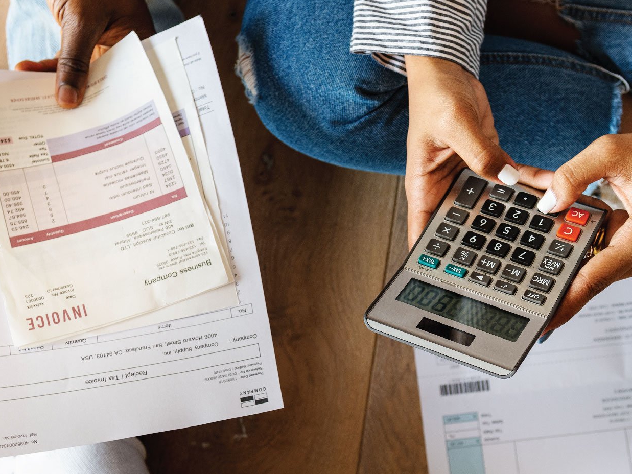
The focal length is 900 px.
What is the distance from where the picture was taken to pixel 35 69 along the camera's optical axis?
2.29 feet

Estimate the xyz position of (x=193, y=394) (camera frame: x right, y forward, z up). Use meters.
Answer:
(-0.08, 0.61, -0.11)

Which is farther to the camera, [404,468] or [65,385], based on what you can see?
[404,468]

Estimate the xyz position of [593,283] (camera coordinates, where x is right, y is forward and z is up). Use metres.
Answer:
(0.17, 0.54, -0.03)

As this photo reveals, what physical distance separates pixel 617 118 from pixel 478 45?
0.15m

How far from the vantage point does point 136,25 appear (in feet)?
2.28

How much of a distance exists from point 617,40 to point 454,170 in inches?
8.9

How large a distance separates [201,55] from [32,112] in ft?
0.42

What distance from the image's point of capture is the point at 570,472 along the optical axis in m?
0.74

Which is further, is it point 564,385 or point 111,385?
point 564,385

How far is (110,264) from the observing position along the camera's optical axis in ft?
2.07

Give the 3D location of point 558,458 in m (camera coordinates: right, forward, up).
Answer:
(0.21, 0.75, -0.19)

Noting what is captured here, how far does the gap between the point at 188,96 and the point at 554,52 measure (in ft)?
0.95

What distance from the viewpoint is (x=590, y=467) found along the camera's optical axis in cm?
74

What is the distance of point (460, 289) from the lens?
0.55 meters

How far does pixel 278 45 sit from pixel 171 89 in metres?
0.09

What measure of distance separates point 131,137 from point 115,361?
0.53ft

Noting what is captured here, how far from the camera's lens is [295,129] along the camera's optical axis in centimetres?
71

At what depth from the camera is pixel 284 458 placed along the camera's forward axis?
78cm

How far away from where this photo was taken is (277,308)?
81 cm
